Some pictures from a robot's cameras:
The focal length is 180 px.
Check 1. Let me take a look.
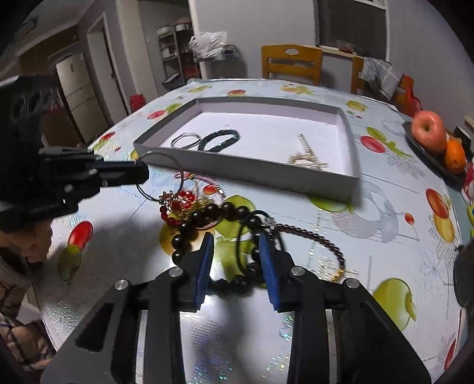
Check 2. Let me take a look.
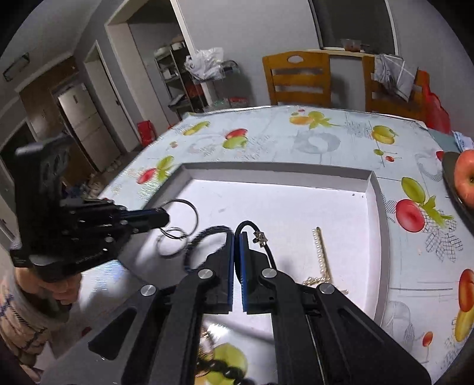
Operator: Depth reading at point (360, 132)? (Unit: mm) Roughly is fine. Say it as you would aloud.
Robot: two hundred ninety-eight millimetres
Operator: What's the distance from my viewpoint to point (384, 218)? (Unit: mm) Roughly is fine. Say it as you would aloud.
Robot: one hundred thirty-three millimetres
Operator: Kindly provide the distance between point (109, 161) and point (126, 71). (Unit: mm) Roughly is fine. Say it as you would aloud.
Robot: one thousand eight hundred seventy millimetres
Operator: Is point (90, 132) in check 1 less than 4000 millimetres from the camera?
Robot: yes
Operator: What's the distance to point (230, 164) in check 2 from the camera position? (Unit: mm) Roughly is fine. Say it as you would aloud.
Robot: two hundred sixty-two millimetres
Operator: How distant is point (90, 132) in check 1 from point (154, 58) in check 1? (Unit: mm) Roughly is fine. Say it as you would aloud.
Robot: one thousand eight hundred forty-two millimetres
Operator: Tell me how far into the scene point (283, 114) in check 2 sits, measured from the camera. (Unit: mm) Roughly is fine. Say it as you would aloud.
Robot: four hundred thirty-two millimetres
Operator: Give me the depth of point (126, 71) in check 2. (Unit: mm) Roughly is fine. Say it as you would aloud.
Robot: one thousand five hundred sixty-three millimetres
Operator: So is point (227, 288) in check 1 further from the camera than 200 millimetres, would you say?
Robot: no
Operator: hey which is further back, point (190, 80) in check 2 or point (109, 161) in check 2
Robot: point (109, 161) in check 2
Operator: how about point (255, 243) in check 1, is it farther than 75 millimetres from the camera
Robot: yes
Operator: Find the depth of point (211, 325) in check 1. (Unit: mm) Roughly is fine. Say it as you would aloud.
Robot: one hundred six millimetres
